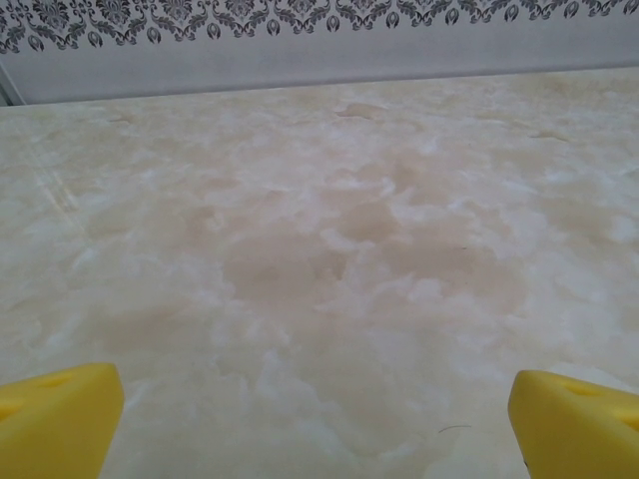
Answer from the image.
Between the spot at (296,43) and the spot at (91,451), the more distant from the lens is the spot at (296,43).
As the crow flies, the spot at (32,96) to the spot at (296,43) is 27.5cm.
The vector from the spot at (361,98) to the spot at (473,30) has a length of 14.2cm.
